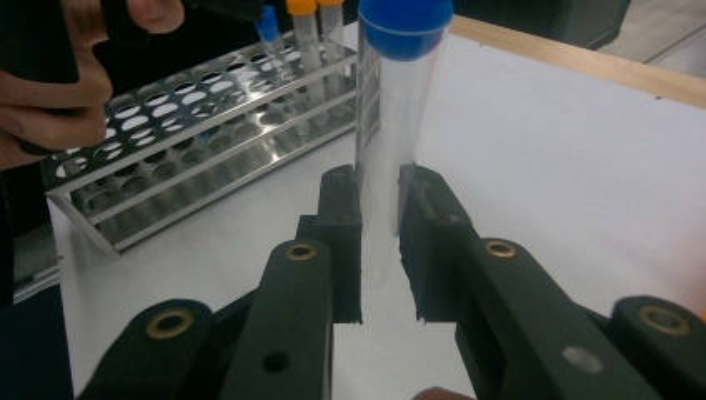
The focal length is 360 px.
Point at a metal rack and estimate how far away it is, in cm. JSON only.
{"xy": [207, 127], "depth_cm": 25.9}
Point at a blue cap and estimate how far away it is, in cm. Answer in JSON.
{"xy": [273, 32], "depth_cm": 25.8}
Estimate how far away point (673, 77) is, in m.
0.385
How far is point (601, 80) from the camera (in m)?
0.363
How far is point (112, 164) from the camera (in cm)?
23.3
